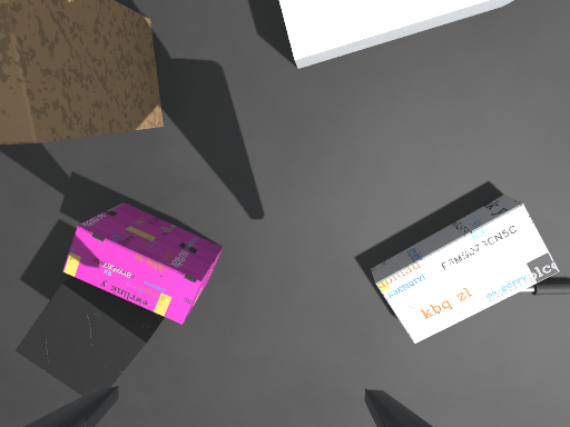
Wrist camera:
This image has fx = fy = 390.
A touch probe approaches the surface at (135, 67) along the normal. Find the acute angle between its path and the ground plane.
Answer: 0 deg
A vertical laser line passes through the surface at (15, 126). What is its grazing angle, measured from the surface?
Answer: 90 deg
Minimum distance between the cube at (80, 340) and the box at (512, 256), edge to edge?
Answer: 5 in
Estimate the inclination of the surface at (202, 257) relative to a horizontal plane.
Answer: 90 deg
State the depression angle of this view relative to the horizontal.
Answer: 74 deg
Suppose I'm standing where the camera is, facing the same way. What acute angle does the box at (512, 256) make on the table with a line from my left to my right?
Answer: 33 deg
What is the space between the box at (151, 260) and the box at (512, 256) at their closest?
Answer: 4 in
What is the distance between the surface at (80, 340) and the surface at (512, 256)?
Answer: 9 in
